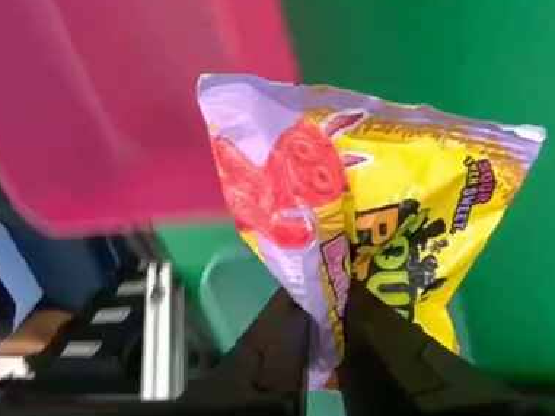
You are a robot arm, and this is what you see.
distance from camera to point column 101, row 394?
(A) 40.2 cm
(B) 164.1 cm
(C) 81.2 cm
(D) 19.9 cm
A

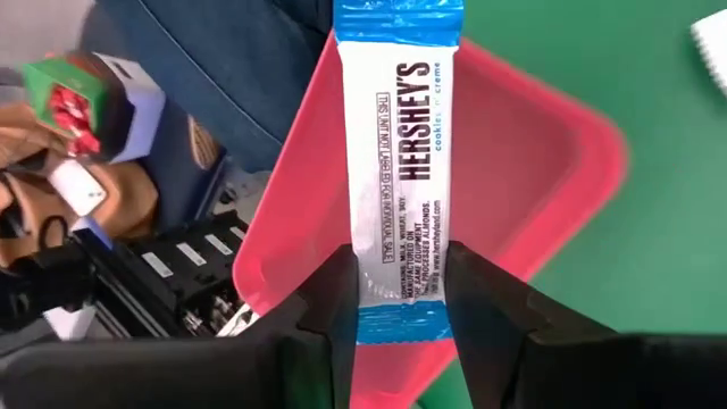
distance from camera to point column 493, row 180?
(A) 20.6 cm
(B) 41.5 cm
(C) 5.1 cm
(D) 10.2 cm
A

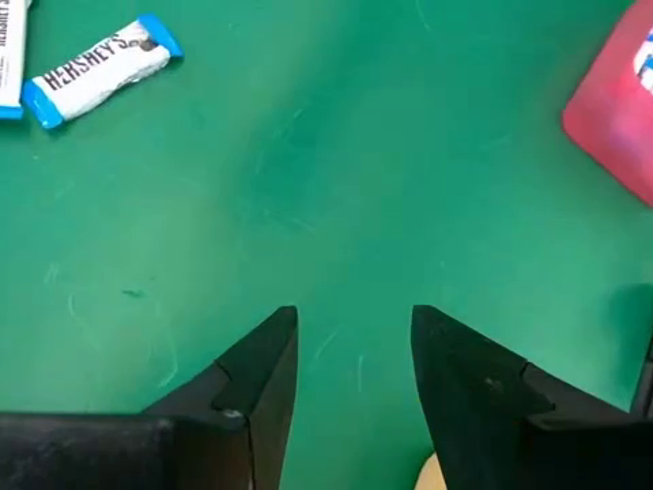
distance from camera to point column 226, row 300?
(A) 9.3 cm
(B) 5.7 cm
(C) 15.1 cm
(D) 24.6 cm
D

